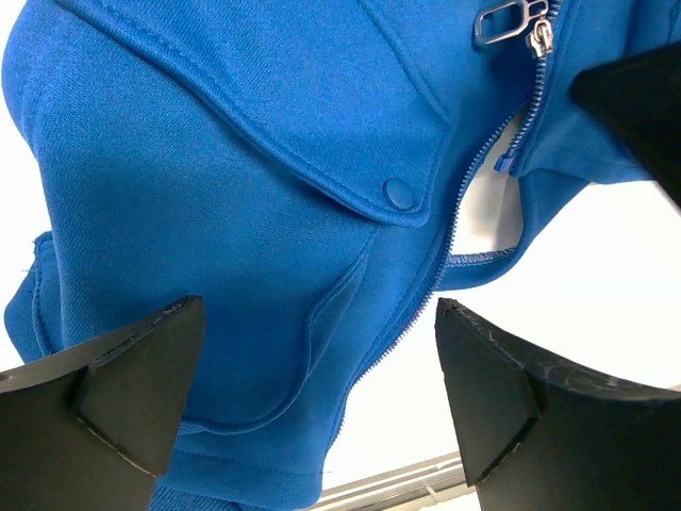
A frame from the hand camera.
Q: Now determine: the surface at (196,473) or the surface at (634,359), which is farther from the camera?
A: surface at (634,359)
Q: Camera-to-snap near (400,193) range (centimetres)? Digits only.
A: 18.1
Q: Say the depth of the silver zipper slider near (542,38). Use centimetres. Digits only.
A: 18.6
Q: I want to know how far the surface at (383,326) is from the camera. Use centimetres. Digits only.
A: 22.7
Q: how far is the silver zipper slider near (542,38) from the snap near (400,193) in real life
Use centimetres. Digits only.
A: 9.6
Q: What's the z-distance of the surface at (45,179) from the camera (centimetres)? Digits only.
A: 12.1
Q: Quick one: the surface at (81,441) or the surface at (304,37), which is farther out from the camera?
A: surface at (304,37)
Q: Quick one: depth of the surface at (463,415) (centimetres)? Digits only.
A: 11.6
